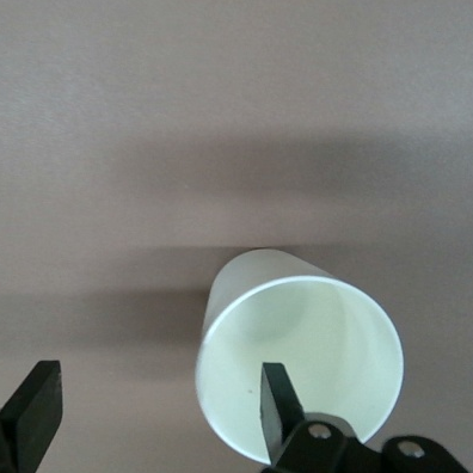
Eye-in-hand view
fingertip offset to the cup at (x=276, y=309):
Right 5.7cm / up 0.8cm / forward 8.5cm
